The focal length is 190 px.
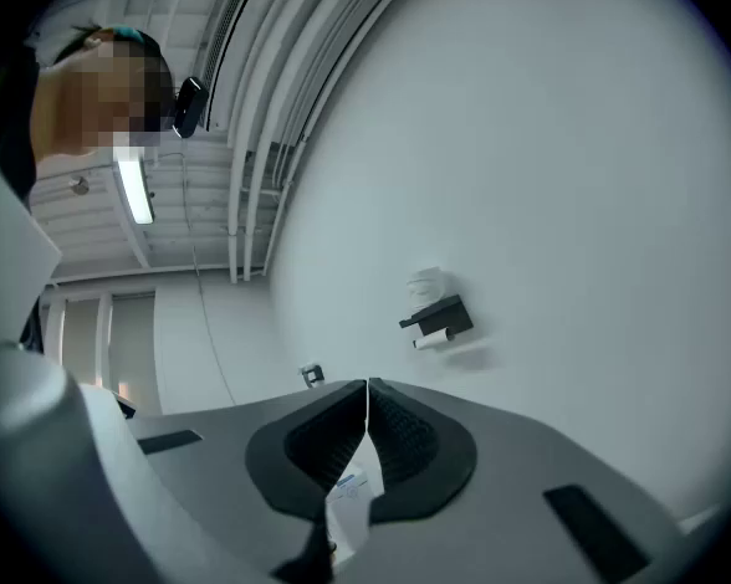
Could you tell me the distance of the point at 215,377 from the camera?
1.77 m

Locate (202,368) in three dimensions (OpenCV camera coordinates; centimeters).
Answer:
(-193.1, 92.3, 172.8)

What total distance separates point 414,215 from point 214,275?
2.94 metres

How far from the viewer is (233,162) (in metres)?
1.05

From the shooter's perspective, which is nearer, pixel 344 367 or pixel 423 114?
pixel 423 114

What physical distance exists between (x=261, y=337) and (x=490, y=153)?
2.75 meters

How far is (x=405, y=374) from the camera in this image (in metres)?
0.66

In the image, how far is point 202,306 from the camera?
2040mm

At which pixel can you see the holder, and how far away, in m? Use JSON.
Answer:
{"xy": [440, 319], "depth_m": 0.529}

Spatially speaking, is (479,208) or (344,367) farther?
(344,367)

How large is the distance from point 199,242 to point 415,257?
2.68 m

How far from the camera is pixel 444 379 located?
0.53 meters

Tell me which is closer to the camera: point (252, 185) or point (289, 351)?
point (252, 185)

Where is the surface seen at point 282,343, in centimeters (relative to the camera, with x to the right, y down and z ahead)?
(-107.0, 67.5, 228.4)

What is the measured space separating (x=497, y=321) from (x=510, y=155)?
0.40 meters

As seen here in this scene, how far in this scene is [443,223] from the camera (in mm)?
494

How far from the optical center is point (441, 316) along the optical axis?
0.52 m

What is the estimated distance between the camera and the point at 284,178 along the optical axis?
4.722 ft
